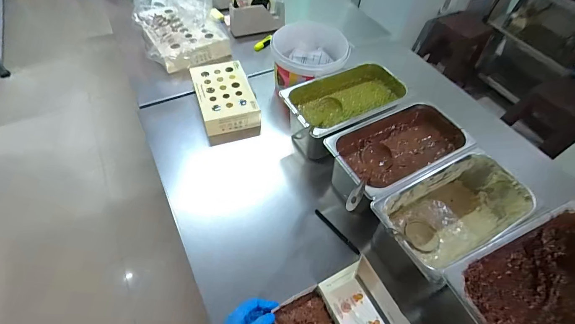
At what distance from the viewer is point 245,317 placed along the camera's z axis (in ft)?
1.712

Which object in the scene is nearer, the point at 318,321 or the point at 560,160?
the point at 318,321

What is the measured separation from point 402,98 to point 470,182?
0.866 ft

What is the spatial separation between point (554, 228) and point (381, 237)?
31.8cm

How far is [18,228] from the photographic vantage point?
191.9 centimetres

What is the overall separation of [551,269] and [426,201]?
254 millimetres

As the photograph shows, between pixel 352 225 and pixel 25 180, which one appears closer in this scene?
pixel 352 225

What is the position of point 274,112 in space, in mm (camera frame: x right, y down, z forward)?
(-40, -151, 904)

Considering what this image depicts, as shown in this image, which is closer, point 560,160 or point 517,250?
point 517,250

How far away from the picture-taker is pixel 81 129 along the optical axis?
78.92 inches

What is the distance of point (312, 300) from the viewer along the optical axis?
57.5 cm

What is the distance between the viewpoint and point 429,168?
0.627 metres

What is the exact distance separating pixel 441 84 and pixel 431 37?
4.779 feet

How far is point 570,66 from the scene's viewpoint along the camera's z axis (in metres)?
2.014

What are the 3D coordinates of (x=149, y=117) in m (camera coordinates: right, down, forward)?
(-0.403, -0.130, 0.862)

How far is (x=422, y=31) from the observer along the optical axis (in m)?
2.283

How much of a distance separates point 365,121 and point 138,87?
686mm

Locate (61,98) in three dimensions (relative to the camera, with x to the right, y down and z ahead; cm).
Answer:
(-147.8, -41.2, 193.2)

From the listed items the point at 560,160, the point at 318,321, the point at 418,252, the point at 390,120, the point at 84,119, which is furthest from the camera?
the point at 84,119

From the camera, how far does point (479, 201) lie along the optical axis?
2.328 feet

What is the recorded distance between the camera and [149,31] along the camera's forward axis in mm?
974

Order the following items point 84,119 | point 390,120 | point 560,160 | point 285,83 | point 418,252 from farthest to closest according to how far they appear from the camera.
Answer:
point 84,119, point 560,160, point 285,83, point 390,120, point 418,252

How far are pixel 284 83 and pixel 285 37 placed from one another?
0.172m
